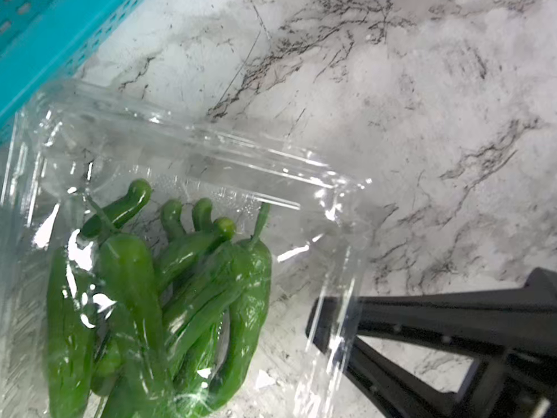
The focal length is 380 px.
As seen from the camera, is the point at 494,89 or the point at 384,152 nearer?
the point at 384,152

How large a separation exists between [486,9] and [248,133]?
0.21m

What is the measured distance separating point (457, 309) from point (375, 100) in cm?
16.0

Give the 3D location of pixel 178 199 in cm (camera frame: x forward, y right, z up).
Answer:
(20.6, -5.6, 0.5)

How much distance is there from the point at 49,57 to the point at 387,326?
14.2 centimetres

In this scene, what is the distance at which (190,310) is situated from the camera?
0.511 ft

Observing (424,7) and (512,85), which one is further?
(512,85)

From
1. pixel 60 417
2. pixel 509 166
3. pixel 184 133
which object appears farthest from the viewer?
pixel 509 166

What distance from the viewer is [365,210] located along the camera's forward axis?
26.0 centimetres

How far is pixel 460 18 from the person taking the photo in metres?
0.32

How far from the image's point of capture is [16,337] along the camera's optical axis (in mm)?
164

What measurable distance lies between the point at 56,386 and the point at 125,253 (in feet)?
0.19

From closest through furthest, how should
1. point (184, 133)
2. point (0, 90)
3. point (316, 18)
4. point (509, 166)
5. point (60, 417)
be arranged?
point (0, 90) < point (60, 417) < point (184, 133) < point (316, 18) < point (509, 166)

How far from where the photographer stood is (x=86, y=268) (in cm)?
14.3

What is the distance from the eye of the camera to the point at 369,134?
0.878 feet

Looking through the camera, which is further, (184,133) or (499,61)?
(499,61)

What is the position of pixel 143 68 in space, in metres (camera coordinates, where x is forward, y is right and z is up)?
(0.206, -0.077, 0.075)

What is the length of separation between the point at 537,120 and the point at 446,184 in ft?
0.32

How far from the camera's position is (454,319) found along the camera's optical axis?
0.14m

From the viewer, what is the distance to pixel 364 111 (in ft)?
0.88

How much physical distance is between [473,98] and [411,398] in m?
0.23

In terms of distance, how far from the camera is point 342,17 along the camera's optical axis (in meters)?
0.27

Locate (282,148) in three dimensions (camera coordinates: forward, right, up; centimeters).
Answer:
(23.9, 0.0, 3.4)
